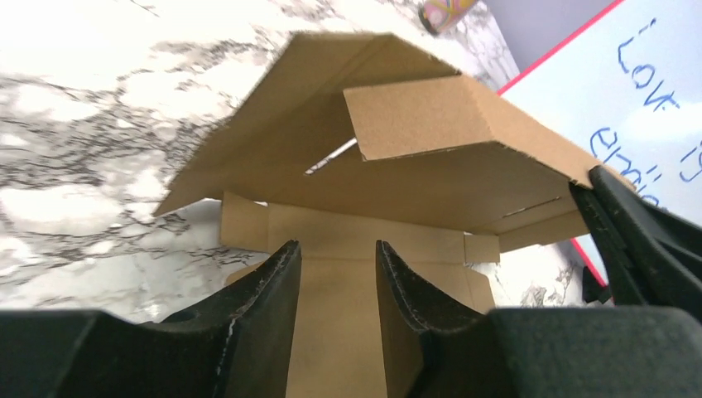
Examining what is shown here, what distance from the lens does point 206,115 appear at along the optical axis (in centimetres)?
20.6

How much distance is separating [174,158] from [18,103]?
0.06 m

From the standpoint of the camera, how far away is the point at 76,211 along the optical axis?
5.85 inches

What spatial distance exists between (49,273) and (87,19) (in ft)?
0.42

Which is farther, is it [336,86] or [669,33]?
[669,33]

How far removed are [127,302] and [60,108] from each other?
0.09 meters

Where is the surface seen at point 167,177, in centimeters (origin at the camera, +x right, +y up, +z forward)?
(-9.4, 1.3, 17.9)

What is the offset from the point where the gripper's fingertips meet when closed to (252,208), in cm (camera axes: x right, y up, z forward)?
(-4.7, 1.6, 4.2)

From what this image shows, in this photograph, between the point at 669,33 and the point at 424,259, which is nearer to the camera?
the point at 424,259

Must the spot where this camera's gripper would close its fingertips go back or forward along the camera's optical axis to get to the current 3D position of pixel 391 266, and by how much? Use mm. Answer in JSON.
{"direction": "back", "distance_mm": 39}

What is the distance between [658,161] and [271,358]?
55.9cm

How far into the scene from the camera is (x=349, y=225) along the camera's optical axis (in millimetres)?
240

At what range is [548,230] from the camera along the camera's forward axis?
1.008 feet

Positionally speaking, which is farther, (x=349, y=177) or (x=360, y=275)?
(x=360, y=275)

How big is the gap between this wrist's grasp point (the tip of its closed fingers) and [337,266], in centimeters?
7.9

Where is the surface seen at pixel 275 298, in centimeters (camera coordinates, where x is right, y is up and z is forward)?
(-2.1, -2.5, 9.5)

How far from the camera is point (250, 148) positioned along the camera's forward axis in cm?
13.5

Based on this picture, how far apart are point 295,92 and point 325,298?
13.9 cm

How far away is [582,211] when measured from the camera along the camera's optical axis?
16.6 cm

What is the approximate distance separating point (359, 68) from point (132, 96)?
0.463 feet

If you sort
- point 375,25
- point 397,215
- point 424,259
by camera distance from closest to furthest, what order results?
point 397,215 < point 424,259 < point 375,25

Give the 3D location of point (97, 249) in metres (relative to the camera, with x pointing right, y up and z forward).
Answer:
(-0.108, -0.019, 0.149)

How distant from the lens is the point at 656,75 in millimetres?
438

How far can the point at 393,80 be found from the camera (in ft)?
0.36

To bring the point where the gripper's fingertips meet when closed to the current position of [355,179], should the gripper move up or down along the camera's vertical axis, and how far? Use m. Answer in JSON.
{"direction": "up", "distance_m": 0.031}

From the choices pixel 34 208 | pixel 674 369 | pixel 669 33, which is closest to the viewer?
pixel 674 369

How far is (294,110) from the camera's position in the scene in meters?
0.12
